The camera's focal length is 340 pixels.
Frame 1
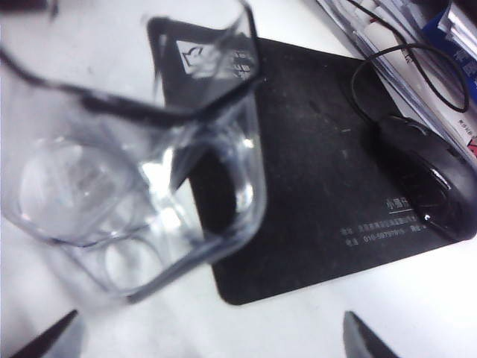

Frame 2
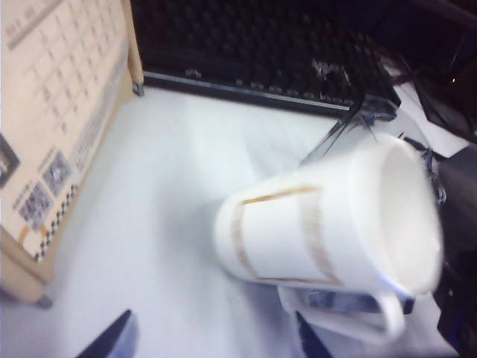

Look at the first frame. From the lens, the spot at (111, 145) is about 17.7 cm away.
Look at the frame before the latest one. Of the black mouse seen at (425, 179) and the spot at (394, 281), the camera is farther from the black mouse seen at (425, 179).
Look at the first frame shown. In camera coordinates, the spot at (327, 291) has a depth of 19.2 cm.
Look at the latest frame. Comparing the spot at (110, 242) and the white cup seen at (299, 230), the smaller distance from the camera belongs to the white cup seen at (299, 230).
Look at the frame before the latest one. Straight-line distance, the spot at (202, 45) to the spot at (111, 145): 11.9 cm.
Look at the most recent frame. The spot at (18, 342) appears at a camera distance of 17.1 cm.
